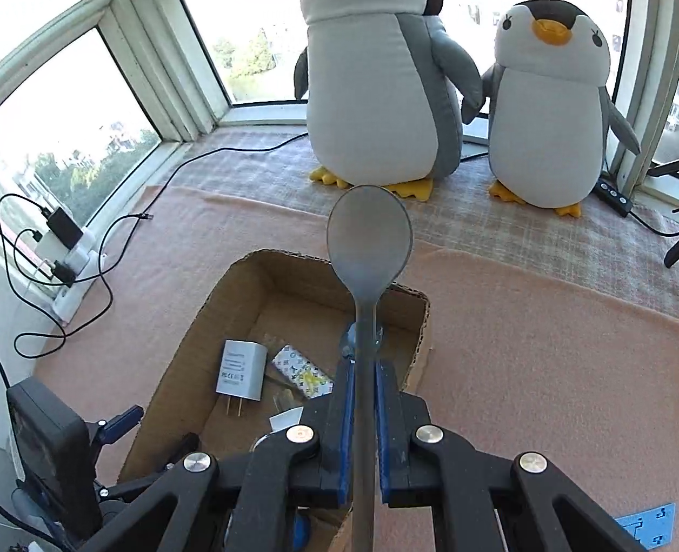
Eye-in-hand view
### I need to know: is the spot at pixel <114, 94> nearer the camera than the grey spoon at <368, 237> is?
A) Yes
B) No
B

### Length of the straight line joining the grey spoon at <368, 237> and the spot at pixel <84, 274>?
A) 20 inches
B) 30 inches
C) 44 inches
A

### Estimate how far from the lens the spot at pixel <306, 197> is.
A) 7 inches
B) 16 inches
C) 3 inches
D) 34 inches
B

### What is the Euclidean distance between the spot at pixel <306, 197> and the spot at pixel <114, 94>?
A) 4 inches
B) 9 inches
C) 36 inches
D) 18 inches
D

### Which is the closer of the two, the spot at pixel <496, 278> or the spot at pixel <84, 274>?
A) the spot at pixel <496, 278>
B) the spot at pixel <84, 274>
A

### Any idea how far the spot at pixel <496, 336> is from the spot at pixel <228, 214>?
A) 59 inches
B) 28 inches
C) 14 inches
C

### Could you tell me how far apart the spot at pixel <297, 334> and the spot at pixel <496, 278> really are?
A) 4 inches
B) 7 inches
C) 13 inches
B

### From where this photo was taken, how far away is the spot at pixel <297, 334>?
A) 11 inches
B) 4 inches
C) 7 inches
A

